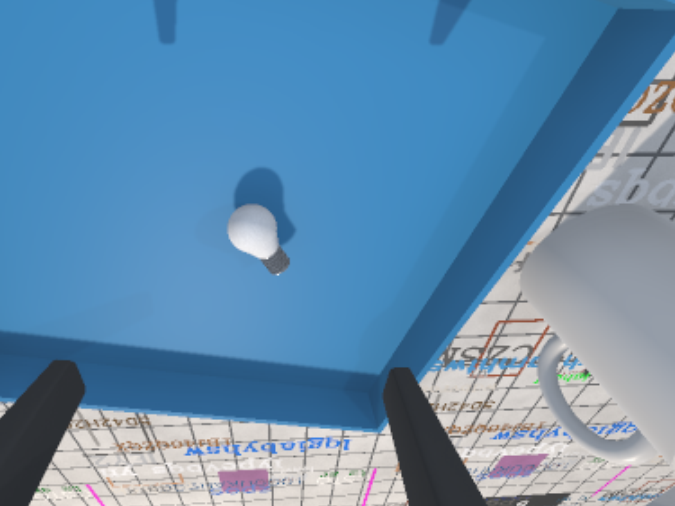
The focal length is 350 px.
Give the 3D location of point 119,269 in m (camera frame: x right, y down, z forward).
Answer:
(-0.115, 0.009, 0.169)

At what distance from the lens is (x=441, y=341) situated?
0.202m

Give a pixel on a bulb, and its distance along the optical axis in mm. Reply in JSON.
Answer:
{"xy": [258, 236], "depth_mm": 147}

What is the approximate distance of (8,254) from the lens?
0.501ft

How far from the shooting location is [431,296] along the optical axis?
8.58 inches

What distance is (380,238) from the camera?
0.186 meters

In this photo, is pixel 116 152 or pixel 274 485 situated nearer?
pixel 116 152

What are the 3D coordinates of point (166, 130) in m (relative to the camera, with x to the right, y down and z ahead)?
(-0.071, -0.050, 0.134)

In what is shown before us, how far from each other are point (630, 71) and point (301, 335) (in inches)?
7.44

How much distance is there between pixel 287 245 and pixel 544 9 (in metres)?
0.137

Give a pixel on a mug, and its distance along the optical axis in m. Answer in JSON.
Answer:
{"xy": [648, 335], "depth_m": 0.158}

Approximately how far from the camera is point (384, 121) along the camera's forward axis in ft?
0.493

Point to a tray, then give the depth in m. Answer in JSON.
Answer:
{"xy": [195, 90], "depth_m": 0.128}

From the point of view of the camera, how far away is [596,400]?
12.96 inches

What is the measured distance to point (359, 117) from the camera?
14.7cm

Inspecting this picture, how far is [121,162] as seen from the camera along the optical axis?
13.8 cm

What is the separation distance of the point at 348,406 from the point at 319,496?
199mm

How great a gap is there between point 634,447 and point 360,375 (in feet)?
0.454
